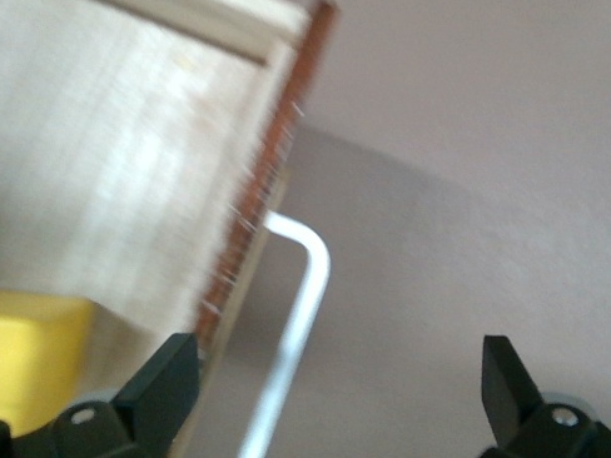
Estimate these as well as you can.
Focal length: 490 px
### am I lined up on the yellow block to within 50 mm
no

### Where is the white handle left-right relative to the gripper fingers, and how far?
31 mm to the left

### What is the projected distance from the fingertips to the yellow block along the approach direction?
7 mm

